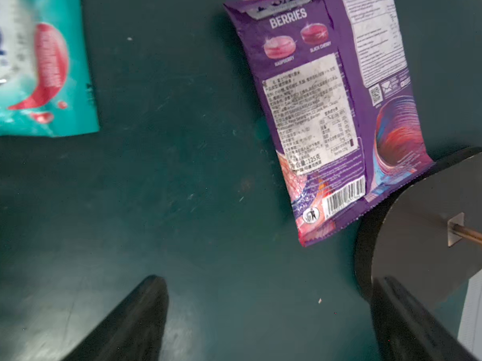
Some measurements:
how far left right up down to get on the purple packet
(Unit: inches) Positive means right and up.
(+1.6, +1.4)
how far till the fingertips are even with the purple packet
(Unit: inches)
4.2
